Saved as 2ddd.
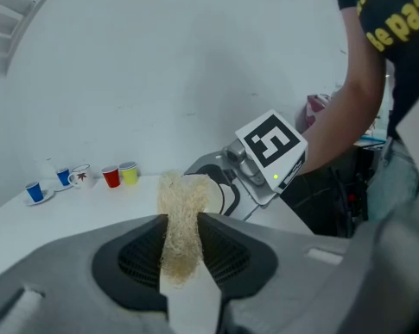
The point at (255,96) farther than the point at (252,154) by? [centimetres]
33.4 centimetres
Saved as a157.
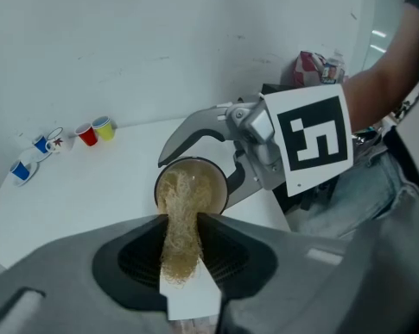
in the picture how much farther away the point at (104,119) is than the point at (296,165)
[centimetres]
26.8 centimetres
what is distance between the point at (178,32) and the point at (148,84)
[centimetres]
20.8 centimetres
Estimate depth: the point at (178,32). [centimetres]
27.1 centimetres
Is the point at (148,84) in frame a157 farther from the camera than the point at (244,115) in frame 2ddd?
no
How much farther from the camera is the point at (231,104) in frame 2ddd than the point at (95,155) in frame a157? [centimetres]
13.0 centimetres
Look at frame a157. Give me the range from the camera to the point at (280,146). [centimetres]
10.5 centimetres
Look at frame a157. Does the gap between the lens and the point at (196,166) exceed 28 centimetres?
no
